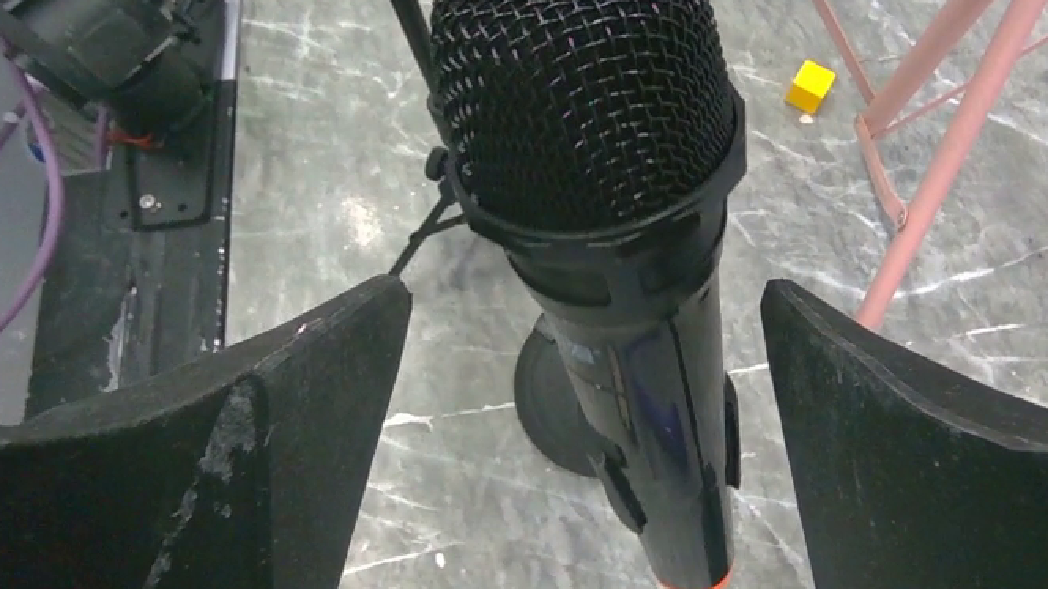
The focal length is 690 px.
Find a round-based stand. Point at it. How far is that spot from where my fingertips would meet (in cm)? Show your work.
Where the fingertips would meet: pixel (580, 295), depth ≈ 14.9 cm
Round-based stand: pixel (558, 432), depth ≈ 42.7 cm
Ahead = object depth − fingertip depth = 42.7 − 14.9 = 27.8 cm
Right of the fingertips ≈ -2.4 cm
Down from the fingertips ≈ 12.1 cm
Straight-line distance = √(ahead² + right² + down²) = √(27.8² + (-2.4)² + 12.1²) = 30.4 cm
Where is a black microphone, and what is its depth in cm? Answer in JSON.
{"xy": [591, 103], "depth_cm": 9.0}
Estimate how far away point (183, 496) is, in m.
0.074
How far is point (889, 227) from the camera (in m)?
0.499
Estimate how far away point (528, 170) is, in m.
0.095
